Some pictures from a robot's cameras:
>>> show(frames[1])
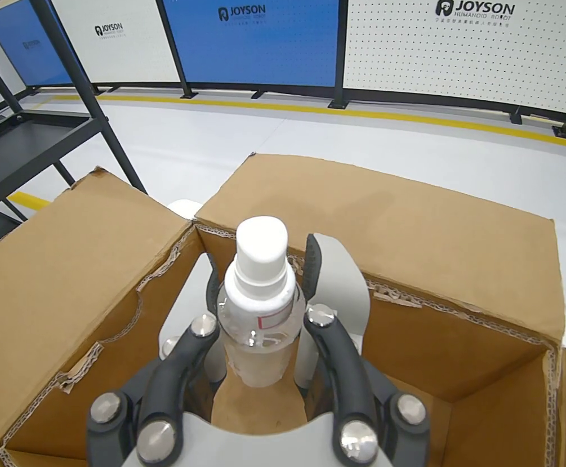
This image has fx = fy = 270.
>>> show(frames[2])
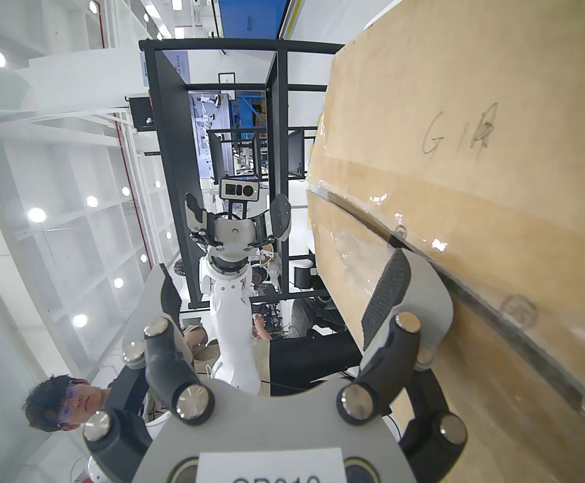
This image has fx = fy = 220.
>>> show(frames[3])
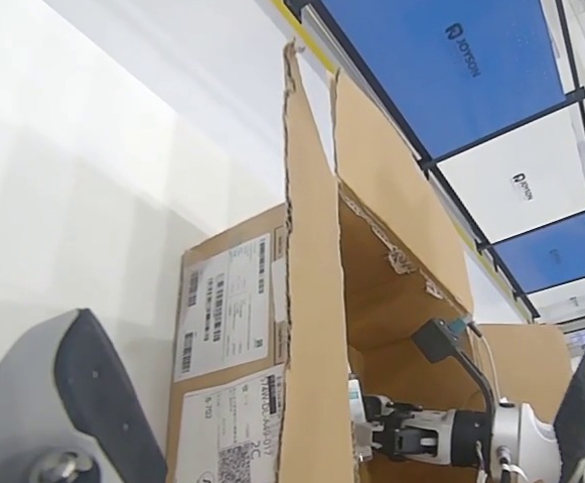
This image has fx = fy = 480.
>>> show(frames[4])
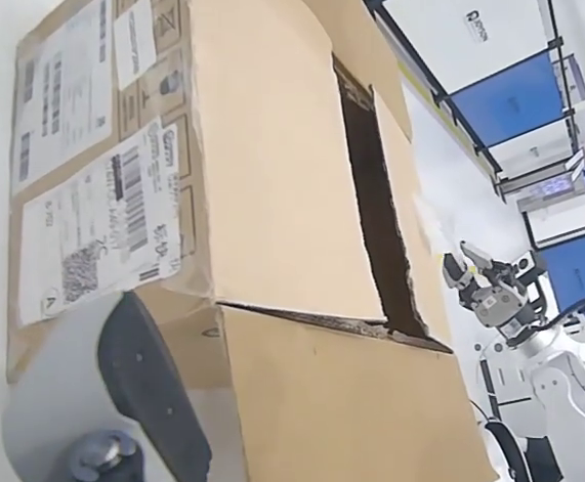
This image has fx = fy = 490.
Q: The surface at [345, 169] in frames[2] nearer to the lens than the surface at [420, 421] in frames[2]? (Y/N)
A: N
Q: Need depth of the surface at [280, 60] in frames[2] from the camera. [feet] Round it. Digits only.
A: 2
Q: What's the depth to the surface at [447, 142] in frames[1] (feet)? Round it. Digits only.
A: 5
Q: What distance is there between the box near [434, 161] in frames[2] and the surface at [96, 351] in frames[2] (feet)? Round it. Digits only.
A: 17
